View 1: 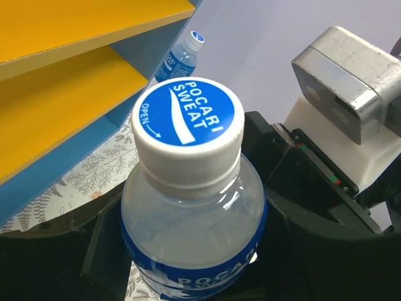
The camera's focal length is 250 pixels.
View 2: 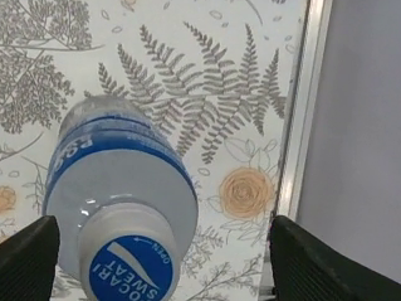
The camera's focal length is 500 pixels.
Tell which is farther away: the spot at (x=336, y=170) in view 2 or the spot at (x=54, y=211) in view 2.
The spot at (x=336, y=170) in view 2.
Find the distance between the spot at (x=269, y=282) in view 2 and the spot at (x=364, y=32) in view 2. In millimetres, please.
approx 202 millimetres
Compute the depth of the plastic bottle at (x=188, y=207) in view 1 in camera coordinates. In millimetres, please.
The plastic bottle at (x=188, y=207) in view 1 sits about 77 millimetres away.
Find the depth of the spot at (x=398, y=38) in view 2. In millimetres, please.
307 millimetres, roughly.
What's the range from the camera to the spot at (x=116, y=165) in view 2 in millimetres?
I'd say 174 millimetres.
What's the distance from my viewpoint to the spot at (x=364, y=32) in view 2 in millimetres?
Its depth is about 340 millimetres.
